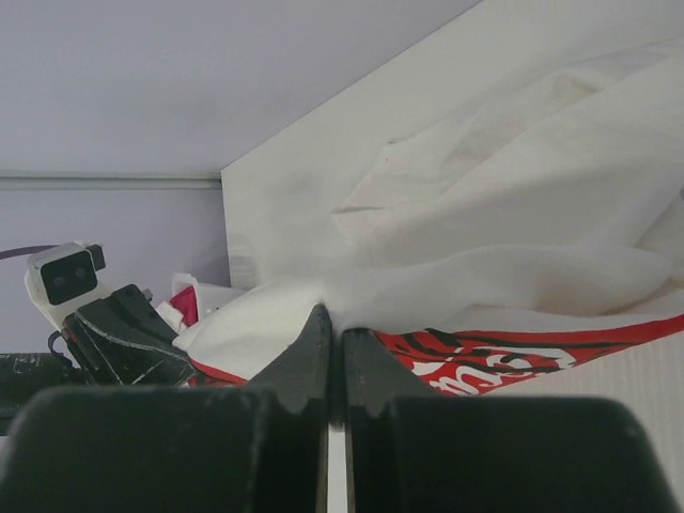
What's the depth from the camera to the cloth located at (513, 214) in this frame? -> around 0.274 m
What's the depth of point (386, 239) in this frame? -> around 0.387 m
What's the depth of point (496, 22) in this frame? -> around 0.277 m
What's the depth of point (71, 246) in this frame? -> around 0.369 m
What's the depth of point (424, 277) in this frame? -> around 0.138 m
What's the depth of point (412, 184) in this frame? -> around 0.355 m
